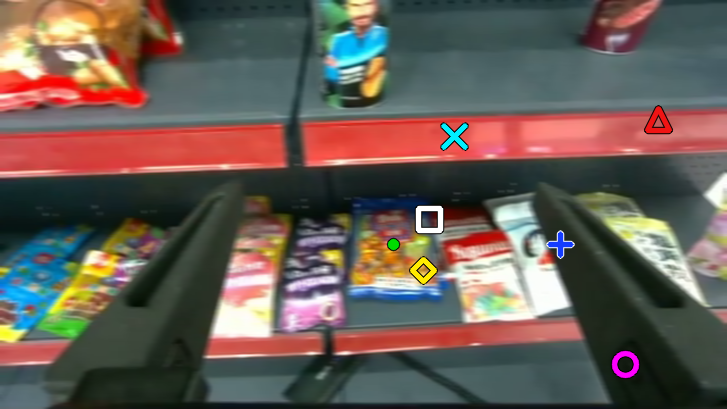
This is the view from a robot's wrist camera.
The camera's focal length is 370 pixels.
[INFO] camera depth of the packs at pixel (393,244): 0.708 meters
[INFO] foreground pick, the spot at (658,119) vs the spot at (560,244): the spot at (560,244)
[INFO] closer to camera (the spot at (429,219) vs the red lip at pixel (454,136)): the red lip at pixel (454,136)
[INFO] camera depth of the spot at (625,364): 0.082 meters
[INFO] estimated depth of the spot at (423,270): 0.668 meters
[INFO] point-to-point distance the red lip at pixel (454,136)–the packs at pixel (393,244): 0.393 meters
